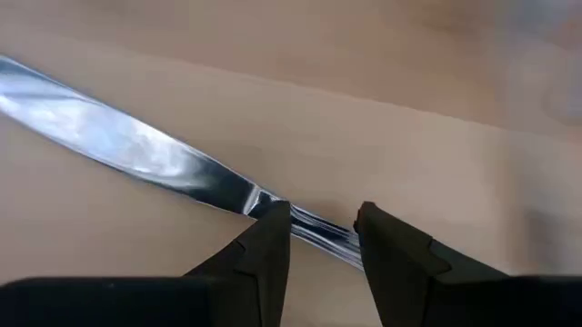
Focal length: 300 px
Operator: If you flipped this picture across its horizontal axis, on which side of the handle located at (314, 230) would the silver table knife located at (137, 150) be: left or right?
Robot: Left
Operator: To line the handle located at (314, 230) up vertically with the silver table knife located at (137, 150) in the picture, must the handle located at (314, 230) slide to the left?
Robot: Yes
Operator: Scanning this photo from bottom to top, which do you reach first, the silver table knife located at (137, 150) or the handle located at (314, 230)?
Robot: The handle
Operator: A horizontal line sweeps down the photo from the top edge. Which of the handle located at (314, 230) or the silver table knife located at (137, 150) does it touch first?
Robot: The silver table knife
